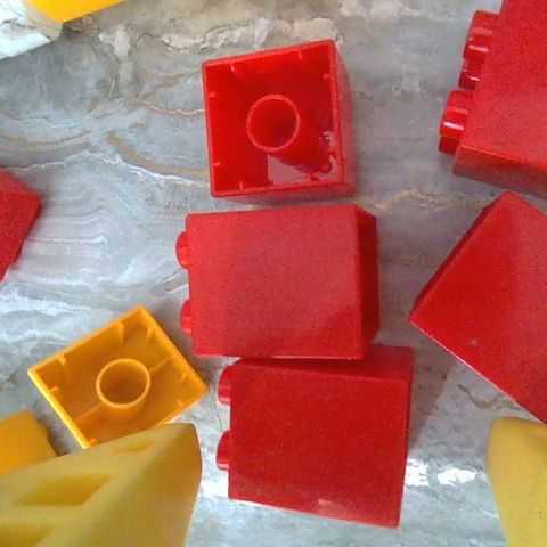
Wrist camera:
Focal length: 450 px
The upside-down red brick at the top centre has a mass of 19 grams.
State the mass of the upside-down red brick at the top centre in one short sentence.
The upside-down red brick has a mass of 19 grams.
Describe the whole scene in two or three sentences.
Several red and yellow-orange toy building bricks are scattered on a grey, marble-patterned surface. Some lie on their sides, while others are upside down with their hollow undersides showing. Yellow gripper fingers reach in from the bottom corners of the view.
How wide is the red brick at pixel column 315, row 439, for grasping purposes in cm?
3.9
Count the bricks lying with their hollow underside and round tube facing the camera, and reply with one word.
Two
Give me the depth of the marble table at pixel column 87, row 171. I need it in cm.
13.7
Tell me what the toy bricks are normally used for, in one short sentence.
They are normally snapped together to build toy structures.
